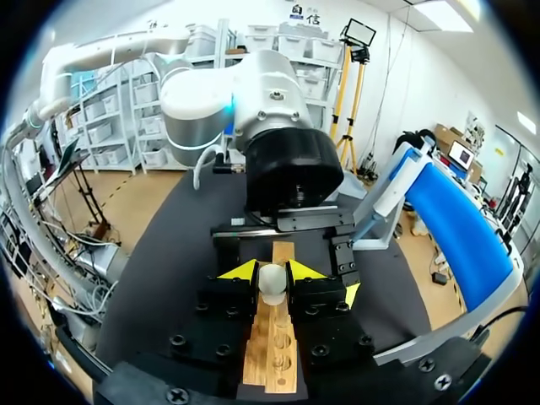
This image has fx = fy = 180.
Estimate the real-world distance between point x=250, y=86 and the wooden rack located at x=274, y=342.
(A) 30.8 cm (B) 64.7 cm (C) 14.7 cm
(A) 30.8 cm
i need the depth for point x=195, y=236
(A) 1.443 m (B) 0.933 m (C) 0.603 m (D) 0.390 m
(D) 0.390 m
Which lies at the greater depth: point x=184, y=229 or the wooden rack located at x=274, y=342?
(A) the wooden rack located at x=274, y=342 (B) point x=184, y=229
(B) point x=184, y=229
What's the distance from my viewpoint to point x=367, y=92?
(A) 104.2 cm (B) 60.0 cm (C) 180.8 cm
(C) 180.8 cm
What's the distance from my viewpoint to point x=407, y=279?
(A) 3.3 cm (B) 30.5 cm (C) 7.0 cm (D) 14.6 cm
(B) 30.5 cm
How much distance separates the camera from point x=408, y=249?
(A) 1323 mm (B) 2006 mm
(A) 1323 mm
